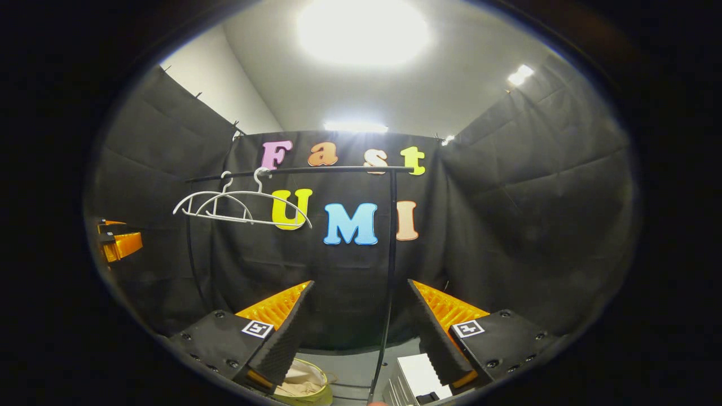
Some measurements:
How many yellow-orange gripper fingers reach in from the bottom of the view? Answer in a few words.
Two fingers
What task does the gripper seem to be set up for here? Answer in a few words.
Probably handling clothes hangers on a rack
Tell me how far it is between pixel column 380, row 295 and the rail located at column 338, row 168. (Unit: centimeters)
91.0
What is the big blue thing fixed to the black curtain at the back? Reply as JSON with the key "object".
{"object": "letter M"}
